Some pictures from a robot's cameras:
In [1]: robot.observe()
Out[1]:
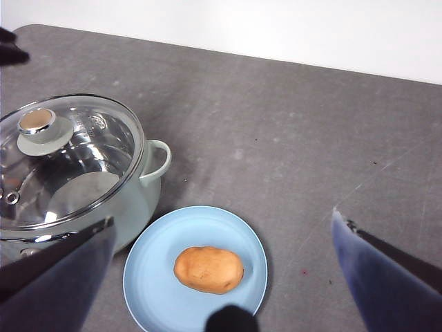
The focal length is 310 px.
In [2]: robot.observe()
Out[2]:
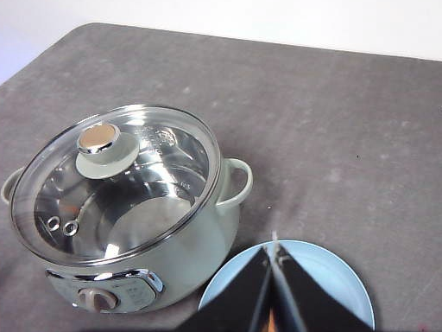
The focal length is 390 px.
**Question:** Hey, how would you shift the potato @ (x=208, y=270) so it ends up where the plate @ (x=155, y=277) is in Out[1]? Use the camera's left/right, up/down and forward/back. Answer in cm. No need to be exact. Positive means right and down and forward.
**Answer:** (-8, +3, +5)

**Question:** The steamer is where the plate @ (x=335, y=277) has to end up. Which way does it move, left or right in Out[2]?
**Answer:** left

